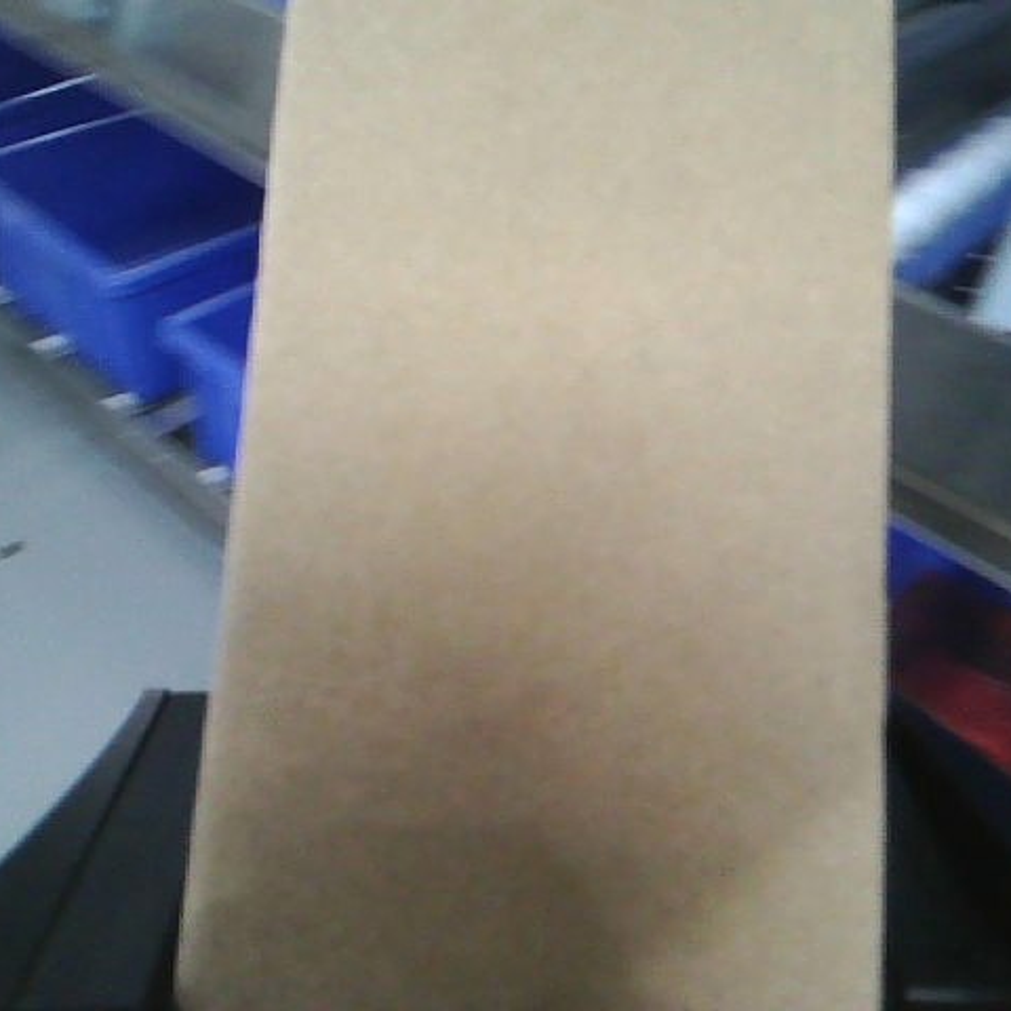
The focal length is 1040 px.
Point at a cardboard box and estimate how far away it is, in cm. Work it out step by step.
Position in the image: (563, 422)
Opposite edges: (234, 501), (884, 509)
Size in pixels = √((884 - 234)² + (509 - 501)²) = 650 px
Actual size ≈ 5.3 cm
Distance from the camera = focal length · actual size / size in pixels = 1040 · 5.3 / 650 = 8.5 cm
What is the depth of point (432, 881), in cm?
8.1
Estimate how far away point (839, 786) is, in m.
0.083
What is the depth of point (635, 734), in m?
0.082
